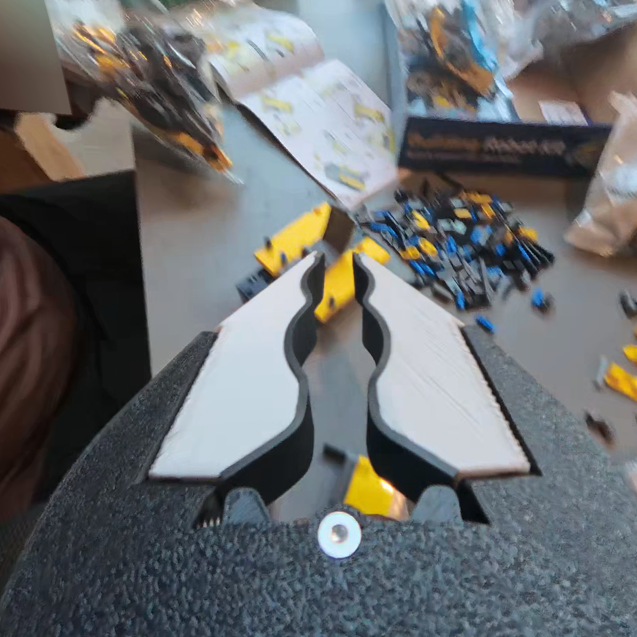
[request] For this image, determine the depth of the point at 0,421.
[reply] About 314 millimetres from the camera.
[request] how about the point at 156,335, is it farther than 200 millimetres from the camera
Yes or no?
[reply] Yes
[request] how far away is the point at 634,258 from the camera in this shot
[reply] The camera is 309 millimetres from the point at 634,258.
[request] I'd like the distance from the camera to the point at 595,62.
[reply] 374 millimetres, roughly.
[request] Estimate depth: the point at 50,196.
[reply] Depth: 468 millimetres.
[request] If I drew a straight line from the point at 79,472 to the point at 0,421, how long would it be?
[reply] Around 324 millimetres.
